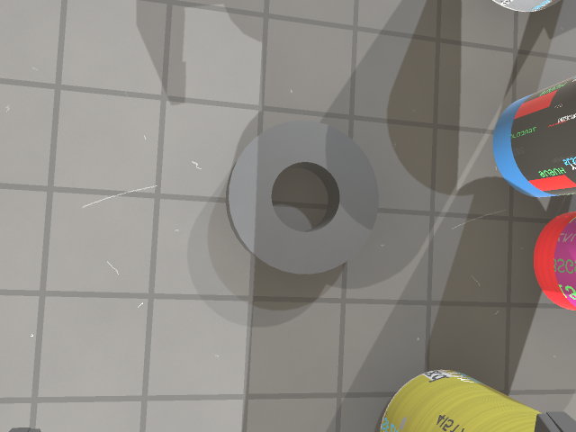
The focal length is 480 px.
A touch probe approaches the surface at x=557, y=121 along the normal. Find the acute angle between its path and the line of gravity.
90 deg
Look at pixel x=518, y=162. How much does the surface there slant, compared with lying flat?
89 deg
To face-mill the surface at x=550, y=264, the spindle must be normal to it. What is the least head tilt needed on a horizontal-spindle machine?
1 deg
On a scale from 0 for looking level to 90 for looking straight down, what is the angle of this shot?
78 deg
